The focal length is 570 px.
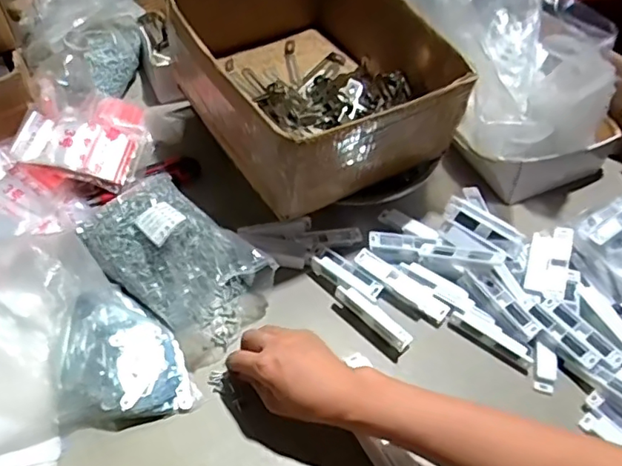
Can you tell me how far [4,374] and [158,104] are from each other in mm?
458

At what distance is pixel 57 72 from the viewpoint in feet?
2.533

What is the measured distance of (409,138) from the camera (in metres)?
0.666

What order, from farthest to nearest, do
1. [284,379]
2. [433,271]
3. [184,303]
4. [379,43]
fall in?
[379,43] > [433,271] > [184,303] > [284,379]

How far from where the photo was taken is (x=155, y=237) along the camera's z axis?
1.959 feet

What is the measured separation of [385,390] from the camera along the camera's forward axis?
50.5 cm

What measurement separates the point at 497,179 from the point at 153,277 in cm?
45.8

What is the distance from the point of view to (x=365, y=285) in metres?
0.649

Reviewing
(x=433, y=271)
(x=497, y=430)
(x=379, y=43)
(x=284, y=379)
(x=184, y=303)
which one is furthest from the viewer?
(x=379, y=43)

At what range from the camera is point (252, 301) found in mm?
650

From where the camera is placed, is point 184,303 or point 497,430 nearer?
point 497,430

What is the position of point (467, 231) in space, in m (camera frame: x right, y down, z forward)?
(0.180, -0.001, 0.691)

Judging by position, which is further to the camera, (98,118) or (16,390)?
(98,118)

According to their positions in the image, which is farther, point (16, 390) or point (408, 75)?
point (408, 75)

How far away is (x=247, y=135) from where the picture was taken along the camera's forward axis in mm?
616

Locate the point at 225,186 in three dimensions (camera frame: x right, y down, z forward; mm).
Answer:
(-119, -64, 784)

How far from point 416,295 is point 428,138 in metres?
0.185

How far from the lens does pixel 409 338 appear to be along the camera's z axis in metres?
0.631

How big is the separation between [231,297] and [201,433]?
156 mm

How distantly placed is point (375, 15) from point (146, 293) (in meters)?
0.452

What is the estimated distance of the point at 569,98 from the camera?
698mm

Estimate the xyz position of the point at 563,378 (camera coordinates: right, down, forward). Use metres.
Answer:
(0.263, 0.155, 0.630)

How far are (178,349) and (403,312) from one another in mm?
258
